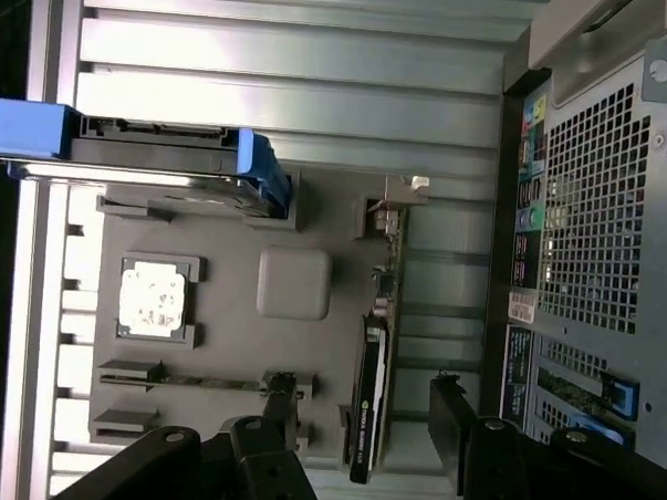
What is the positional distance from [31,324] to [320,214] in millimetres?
228

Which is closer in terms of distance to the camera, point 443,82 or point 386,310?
point 386,310

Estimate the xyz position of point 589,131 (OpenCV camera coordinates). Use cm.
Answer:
(13.2, -6.2, 22.3)

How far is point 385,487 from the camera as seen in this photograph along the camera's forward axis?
1.043ft

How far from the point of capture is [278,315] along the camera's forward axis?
0.176 meters

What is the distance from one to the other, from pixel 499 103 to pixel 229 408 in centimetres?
29.8

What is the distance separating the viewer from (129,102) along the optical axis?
12.74 inches

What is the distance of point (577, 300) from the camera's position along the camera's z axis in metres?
0.220

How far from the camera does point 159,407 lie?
1.023 feet

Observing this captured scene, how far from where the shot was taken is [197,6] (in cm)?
32.3

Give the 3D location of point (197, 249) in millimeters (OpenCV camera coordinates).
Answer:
(-98, 0, 315)

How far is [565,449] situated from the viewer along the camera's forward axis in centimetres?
9.4

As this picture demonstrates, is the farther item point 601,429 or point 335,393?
point 335,393

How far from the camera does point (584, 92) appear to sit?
0.229 meters

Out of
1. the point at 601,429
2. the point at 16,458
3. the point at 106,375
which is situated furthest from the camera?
the point at 16,458

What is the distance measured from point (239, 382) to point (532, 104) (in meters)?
0.276

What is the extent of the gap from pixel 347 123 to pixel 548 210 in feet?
0.496

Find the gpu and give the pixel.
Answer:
[367, 404]
